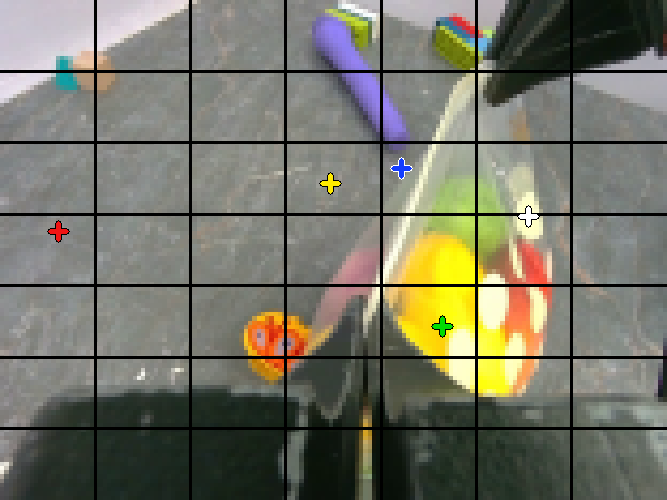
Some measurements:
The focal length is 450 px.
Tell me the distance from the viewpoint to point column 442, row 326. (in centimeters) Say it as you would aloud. Twenty-one centimetres
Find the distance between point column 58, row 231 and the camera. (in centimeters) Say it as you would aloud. Forty-two centimetres
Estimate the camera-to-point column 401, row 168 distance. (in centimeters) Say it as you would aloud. Forty-eight centimetres
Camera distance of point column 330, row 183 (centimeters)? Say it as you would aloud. Forty-six centimetres
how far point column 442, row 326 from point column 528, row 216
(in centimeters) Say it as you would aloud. Eleven centimetres
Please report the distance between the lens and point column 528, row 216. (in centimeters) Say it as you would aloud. Twenty-seven centimetres
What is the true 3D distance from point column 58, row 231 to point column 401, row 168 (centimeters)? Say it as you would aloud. Thirty-three centimetres
